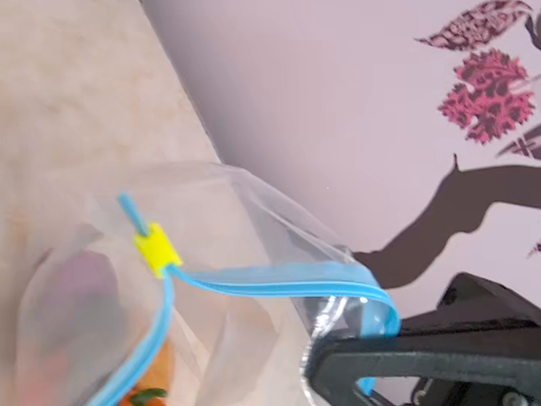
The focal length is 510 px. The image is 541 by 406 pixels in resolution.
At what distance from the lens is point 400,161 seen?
66.6 centimetres

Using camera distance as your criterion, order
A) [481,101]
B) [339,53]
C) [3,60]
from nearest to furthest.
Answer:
[3,60]
[481,101]
[339,53]

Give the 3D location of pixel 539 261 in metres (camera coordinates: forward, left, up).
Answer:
(0.624, -0.274, -0.065)

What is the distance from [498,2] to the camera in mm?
603

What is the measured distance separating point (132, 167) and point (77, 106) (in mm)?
81

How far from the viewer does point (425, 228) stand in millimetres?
665

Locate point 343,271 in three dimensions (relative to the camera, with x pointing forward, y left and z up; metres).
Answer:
(0.179, -0.022, -0.022)

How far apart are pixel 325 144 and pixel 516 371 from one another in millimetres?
536

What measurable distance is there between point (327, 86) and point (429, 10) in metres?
0.12

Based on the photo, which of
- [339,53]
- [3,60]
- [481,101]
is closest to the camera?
[3,60]

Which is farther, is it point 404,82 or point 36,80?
point 404,82

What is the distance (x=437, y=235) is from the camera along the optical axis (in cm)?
66.2

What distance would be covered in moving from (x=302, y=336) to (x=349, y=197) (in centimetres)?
52.5

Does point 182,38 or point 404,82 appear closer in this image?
point 404,82

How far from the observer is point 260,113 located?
2.397 feet

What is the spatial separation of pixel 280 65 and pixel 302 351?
1.854ft

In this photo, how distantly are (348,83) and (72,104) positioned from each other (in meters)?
0.33

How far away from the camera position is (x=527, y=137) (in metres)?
0.61

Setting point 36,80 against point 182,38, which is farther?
point 182,38

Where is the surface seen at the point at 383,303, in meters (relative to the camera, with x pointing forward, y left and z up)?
(0.180, -0.035, -0.032)

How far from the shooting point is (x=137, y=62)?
636mm

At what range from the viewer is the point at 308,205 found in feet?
2.38

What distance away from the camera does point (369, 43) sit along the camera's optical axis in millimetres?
659
